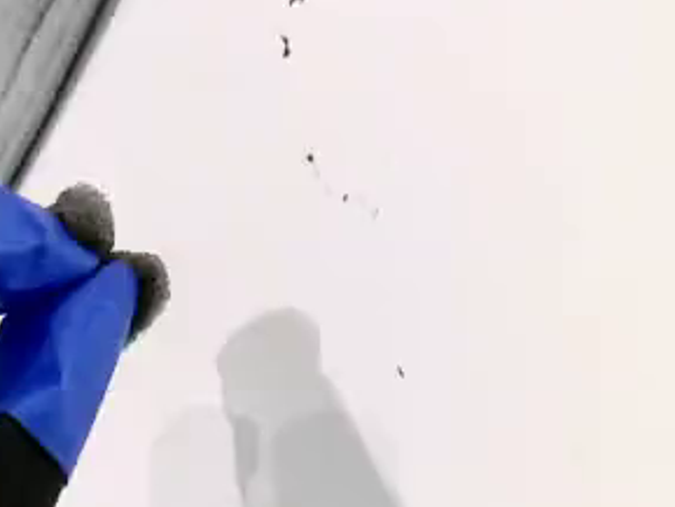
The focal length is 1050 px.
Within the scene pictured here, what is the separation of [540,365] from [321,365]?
33 millimetres

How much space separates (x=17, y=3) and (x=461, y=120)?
12.8 cm

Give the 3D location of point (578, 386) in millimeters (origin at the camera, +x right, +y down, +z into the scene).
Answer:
(26, 14, 120)

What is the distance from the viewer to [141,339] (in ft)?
0.56

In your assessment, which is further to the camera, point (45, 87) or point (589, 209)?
point (45, 87)

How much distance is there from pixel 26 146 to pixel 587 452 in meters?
0.14

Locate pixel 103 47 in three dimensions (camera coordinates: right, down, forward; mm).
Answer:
(-45, -40, 198)

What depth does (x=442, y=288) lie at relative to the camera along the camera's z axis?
0.13 m

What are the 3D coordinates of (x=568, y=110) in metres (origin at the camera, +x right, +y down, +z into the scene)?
(0.027, -0.017, 0.127)

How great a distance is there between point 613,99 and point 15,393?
0.07 meters

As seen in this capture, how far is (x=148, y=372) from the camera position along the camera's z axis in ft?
0.55

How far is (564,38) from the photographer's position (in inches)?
5.07

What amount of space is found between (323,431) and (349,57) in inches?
2.07

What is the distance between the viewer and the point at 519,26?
5.25 inches

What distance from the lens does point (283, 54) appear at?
161 millimetres

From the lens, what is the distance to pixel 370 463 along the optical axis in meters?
0.14

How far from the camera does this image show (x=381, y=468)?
5.31 inches

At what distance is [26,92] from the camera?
0.689 feet

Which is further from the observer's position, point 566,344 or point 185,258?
point 185,258

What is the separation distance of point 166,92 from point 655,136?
0.09 metres
